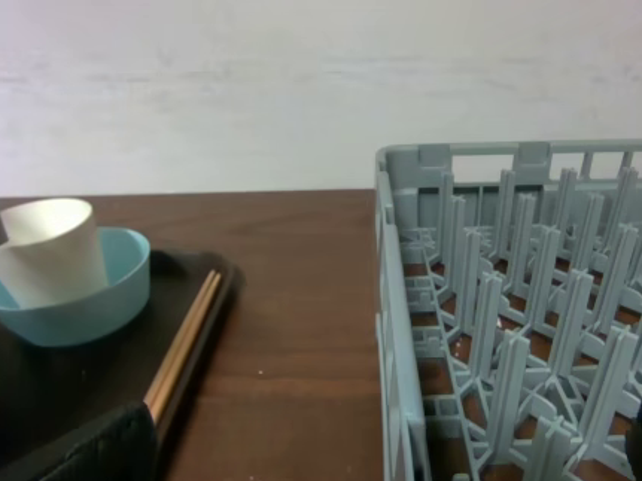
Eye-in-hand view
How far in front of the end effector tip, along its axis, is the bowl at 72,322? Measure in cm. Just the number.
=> 22.2
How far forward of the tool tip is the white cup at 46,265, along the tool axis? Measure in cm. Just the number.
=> 22.6
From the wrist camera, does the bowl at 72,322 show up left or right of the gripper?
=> left
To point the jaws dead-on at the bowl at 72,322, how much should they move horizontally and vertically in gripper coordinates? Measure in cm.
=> left: 22.5 and down: 10.8
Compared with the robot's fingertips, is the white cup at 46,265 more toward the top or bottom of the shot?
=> top
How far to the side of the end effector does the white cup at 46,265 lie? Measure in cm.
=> left: 23.3
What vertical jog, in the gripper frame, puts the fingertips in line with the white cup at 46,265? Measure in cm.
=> down: 6.5
